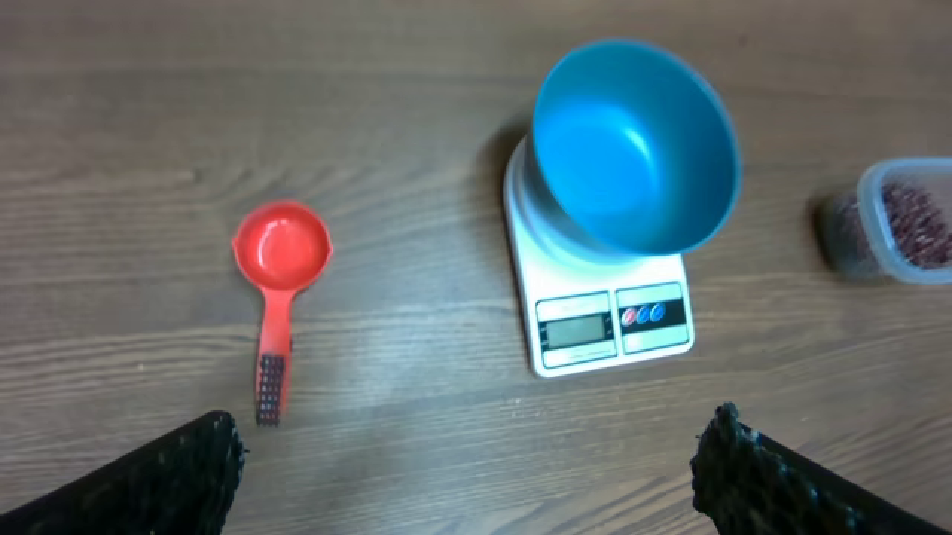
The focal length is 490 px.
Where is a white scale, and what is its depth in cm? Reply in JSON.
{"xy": [606, 302], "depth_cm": 40.3}
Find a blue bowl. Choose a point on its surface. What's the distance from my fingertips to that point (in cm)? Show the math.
Where the fingertips would meet: pixel (473, 439), depth ≈ 9.5 cm
Blue bowl: pixel (632, 131), depth ≈ 41.6 cm
Ahead = object depth − fingertip depth = 41.6 − 9.5 = 32.1 cm
Right of the fingertips ≈ 13.4 cm
Down from the fingertips ≈ -15.2 cm
Total distance = √(ahead² + right² + down²) = √(32.1² + 13.4² + (-15.2)²) = 38.0 cm
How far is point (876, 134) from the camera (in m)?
0.57
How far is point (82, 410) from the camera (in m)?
0.31
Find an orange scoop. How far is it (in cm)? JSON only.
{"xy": [283, 247], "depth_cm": 35.4}
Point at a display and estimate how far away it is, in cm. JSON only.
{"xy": [573, 332], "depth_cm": 39.3}
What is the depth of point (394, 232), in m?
0.39
